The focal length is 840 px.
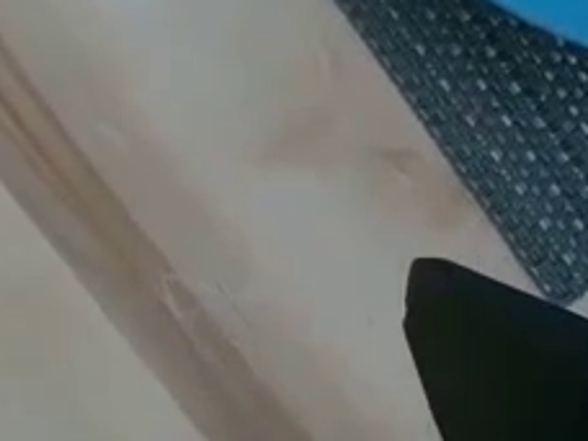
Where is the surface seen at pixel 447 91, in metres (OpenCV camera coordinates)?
(0.034, -0.030, 0.204)

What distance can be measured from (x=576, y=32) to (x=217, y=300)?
0.09 m

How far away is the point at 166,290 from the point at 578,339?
117mm

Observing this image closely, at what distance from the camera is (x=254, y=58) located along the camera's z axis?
0.19m

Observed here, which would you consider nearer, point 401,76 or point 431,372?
point 431,372

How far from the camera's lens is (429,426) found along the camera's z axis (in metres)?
0.21

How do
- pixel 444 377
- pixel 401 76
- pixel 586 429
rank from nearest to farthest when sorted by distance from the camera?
1. pixel 586 429
2. pixel 444 377
3. pixel 401 76

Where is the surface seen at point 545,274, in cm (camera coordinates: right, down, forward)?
(5.8, 1.2, 22.2)

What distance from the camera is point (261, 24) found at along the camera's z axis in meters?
0.19

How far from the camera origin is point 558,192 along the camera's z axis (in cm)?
21.9

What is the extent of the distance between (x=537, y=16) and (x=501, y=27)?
0.03m

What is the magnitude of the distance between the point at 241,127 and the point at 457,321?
99 mm

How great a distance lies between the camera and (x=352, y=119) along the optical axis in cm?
19.7

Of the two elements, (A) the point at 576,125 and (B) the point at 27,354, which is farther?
(A) the point at 576,125

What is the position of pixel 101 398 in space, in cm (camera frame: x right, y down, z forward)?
(-4.5, 4.2, 19.4)

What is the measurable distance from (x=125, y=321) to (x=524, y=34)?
11.4cm

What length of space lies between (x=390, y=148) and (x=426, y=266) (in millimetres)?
91

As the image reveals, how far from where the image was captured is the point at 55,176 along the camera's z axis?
183mm

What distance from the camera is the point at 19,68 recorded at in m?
0.18

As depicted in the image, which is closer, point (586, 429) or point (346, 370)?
point (586, 429)

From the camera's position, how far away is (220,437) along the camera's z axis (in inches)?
7.97

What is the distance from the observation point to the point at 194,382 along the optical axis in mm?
199

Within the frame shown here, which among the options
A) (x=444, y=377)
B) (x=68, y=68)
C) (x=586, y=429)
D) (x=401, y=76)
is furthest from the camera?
(x=401, y=76)
